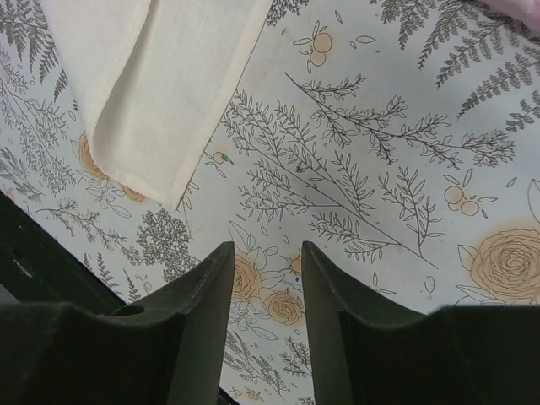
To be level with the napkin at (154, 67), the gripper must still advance 13 centimetres.
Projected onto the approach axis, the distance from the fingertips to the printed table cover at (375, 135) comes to 6 centimetres.
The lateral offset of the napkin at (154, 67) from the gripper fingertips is 8 centimetres to the left.
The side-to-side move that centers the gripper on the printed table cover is 6 centimetres to the right.
